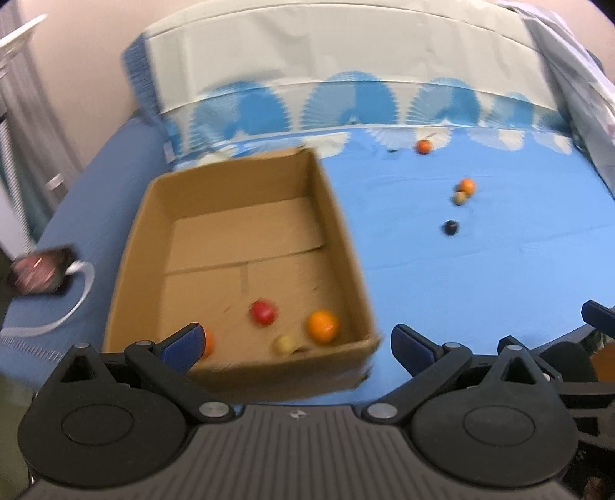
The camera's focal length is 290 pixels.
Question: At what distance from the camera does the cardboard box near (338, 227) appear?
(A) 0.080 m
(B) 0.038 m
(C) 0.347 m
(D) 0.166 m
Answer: C

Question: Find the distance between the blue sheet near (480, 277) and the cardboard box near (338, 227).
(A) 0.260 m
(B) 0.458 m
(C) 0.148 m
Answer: A

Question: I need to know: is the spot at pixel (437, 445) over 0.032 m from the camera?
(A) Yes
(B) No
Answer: A

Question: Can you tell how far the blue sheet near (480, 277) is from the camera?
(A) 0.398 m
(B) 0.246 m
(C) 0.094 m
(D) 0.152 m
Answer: A

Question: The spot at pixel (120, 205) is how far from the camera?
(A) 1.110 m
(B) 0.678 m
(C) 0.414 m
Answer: C

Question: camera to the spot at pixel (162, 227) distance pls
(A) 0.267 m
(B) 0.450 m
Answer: B

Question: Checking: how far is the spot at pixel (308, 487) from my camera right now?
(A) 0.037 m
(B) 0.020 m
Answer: A

